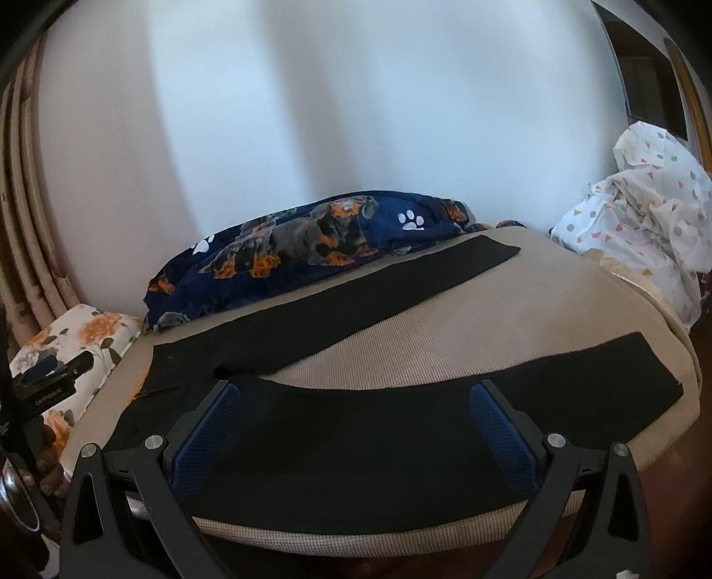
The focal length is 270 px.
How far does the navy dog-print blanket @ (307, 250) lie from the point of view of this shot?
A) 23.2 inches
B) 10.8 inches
A) 23.2 inches

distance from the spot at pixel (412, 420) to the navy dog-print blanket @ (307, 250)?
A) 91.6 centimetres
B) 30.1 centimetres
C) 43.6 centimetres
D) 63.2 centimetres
C) 43.6 centimetres

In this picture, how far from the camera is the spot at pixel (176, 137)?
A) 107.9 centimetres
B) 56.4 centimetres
B) 56.4 centimetres

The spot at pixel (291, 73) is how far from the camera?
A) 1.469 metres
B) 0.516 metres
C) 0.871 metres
B) 0.516 metres

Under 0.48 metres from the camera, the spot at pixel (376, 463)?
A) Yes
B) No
A) Yes

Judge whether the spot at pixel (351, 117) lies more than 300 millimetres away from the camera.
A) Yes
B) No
A) Yes

